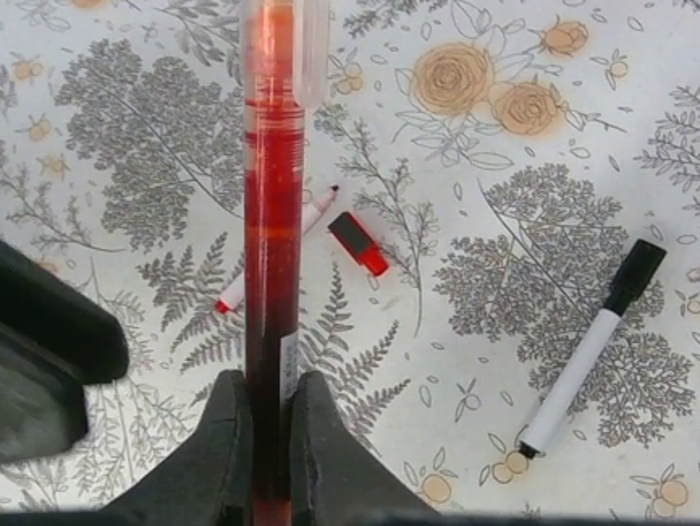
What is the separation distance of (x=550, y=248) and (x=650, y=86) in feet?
0.286

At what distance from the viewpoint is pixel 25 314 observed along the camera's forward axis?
128 mm

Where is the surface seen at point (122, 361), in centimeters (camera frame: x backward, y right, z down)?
(-13.5, -4.6, 2.0)

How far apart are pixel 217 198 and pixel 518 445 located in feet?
0.639

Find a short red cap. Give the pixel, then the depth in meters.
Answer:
(362, 246), 0.335 meters

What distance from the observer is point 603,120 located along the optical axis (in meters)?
0.338

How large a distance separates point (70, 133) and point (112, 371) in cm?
31.5

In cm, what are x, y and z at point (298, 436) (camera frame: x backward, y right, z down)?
(-10.3, -0.8, 2.6)

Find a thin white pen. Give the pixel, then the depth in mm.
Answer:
(317, 209), 353 mm

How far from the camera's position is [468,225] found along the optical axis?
339mm

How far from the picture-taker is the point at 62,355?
130 mm

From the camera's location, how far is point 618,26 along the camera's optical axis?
13.70 inches

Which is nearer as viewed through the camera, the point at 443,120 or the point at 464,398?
the point at 464,398

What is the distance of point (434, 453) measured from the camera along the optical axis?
31.4cm

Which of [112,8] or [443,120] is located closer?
[443,120]

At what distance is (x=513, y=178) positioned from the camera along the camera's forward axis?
0.340 metres

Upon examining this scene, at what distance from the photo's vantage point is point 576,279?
321 mm

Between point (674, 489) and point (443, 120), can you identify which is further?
point (443, 120)

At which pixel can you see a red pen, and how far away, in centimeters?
(272, 182), 11.2 centimeters

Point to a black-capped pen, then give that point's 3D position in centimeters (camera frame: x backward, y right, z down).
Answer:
(589, 352), at (-30.4, 9.9, 3.8)

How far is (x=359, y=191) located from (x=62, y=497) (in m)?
0.222
